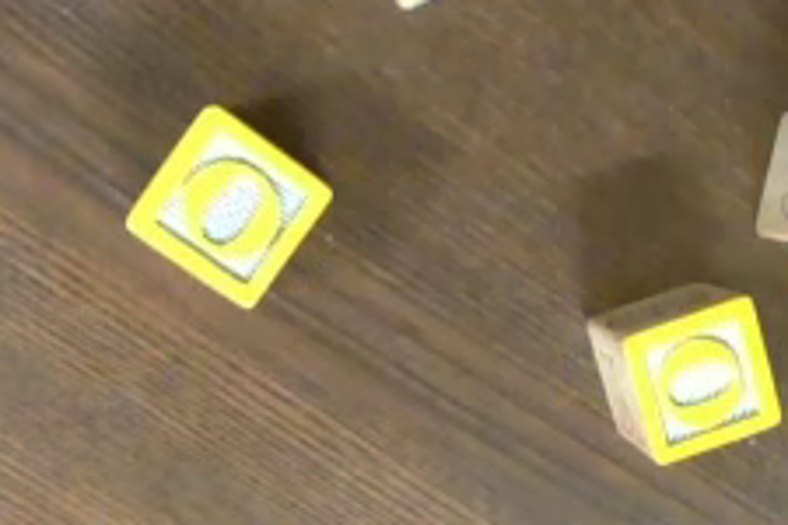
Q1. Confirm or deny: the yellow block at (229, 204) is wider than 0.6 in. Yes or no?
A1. yes

